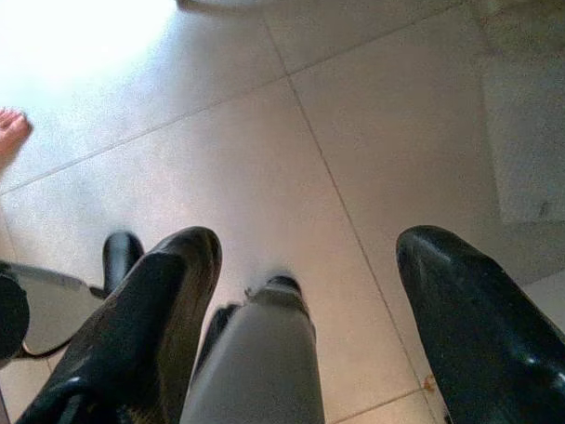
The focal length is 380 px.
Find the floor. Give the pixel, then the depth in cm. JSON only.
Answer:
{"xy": [261, 155], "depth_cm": 65.5}

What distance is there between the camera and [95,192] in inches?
25.96

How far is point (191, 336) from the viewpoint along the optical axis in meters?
0.08

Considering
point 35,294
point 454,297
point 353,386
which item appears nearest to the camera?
point 454,297

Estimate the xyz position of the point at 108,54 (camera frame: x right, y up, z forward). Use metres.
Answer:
(-0.320, 0.288, 0.678)

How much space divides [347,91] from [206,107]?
250 millimetres

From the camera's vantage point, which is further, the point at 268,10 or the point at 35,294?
the point at 268,10

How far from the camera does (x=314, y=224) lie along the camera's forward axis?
64.6cm

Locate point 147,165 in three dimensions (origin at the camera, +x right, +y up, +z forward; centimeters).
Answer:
(-23.9, 8.2, 65.7)

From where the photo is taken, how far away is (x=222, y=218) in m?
0.65

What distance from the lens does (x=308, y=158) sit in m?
0.65

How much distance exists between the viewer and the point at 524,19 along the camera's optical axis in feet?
2.19

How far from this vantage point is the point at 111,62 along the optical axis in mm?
676

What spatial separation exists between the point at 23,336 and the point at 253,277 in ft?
1.18

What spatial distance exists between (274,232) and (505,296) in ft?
1.92

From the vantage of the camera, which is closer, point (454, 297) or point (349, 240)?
point (454, 297)

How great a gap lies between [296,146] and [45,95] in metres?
0.47

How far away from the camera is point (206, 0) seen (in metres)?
0.68
